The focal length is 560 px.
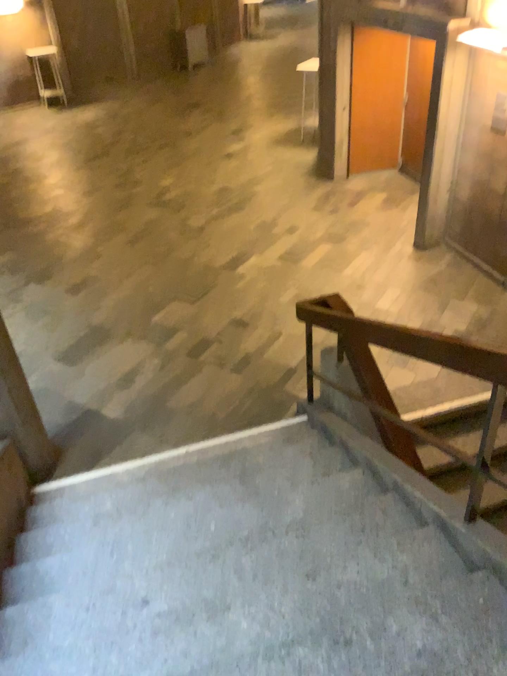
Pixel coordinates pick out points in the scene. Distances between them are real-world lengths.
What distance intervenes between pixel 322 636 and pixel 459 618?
471 millimetres

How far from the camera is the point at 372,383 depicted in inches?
127

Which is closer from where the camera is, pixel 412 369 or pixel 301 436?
pixel 301 436

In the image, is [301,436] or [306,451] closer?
[306,451]

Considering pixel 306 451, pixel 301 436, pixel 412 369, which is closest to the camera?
pixel 306 451

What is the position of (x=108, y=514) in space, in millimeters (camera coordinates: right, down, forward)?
(-799, 1022, 3115)

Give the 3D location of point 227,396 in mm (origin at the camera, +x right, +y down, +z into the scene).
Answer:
(-203, 526, 4520)

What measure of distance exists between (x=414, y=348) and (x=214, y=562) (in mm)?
1276

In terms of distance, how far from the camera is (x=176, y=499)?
3.19 meters

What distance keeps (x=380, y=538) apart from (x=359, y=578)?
0.28m

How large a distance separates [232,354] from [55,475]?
1.82m

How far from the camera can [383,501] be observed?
2.74 metres

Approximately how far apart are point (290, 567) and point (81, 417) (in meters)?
2.62

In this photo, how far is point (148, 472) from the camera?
12.0 ft

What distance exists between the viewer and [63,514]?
127 inches

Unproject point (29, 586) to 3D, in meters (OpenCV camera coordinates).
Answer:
(-1.01, 1.16, 2.54)

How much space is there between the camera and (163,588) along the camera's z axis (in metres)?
2.35

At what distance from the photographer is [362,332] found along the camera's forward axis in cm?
273

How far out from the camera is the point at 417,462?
3318 millimetres

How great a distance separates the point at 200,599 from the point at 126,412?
2404 mm

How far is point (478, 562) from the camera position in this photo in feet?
7.02

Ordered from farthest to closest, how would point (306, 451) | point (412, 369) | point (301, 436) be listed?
point (412, 369) → point (301, 436) → point (306, 451)
